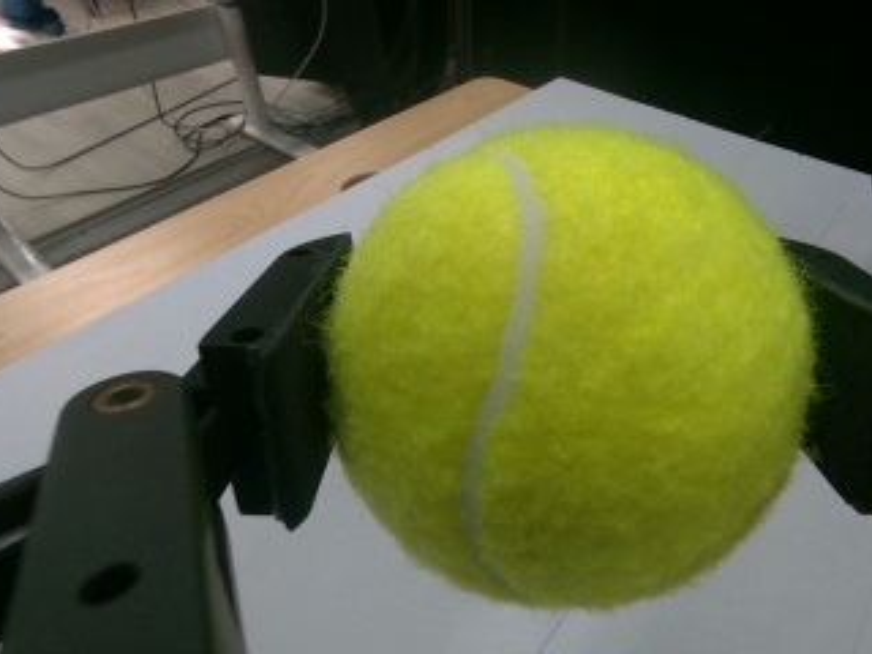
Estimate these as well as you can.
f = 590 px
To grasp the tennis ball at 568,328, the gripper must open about 7 cm.
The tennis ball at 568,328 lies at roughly 7 cm from the camera.
